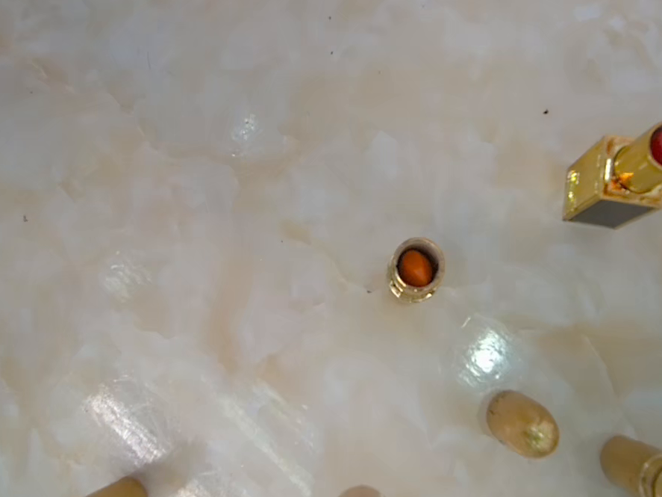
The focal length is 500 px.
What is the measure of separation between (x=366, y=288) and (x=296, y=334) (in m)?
0.035

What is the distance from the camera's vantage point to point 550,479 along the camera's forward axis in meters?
0.194

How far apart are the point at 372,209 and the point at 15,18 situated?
0.197 meters

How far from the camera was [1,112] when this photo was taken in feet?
0.815

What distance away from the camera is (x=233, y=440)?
21.0 cm

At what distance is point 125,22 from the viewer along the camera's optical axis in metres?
0.249

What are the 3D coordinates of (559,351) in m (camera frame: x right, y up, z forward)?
(0.095, -0.040, 0.202)

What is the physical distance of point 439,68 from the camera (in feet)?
0.746

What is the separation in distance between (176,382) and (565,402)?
0.534ft

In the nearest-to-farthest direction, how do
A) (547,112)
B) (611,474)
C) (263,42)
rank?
1. (611,474)
2. (547,112)
3. (263,42)

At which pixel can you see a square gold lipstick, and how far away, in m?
[628,181], 0.167 m

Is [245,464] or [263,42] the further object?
[263,42]

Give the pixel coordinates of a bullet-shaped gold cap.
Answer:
(522, 423)

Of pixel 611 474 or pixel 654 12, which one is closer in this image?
pixel 611 474

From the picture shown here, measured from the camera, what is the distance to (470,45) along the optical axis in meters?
0.228

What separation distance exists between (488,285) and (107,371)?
167 millimetres

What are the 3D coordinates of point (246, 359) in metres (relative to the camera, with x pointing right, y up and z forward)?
(-0.035, -0.044, 0.215)

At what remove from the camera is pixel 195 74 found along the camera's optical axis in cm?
24.0

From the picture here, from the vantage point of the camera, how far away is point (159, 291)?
0.225 m
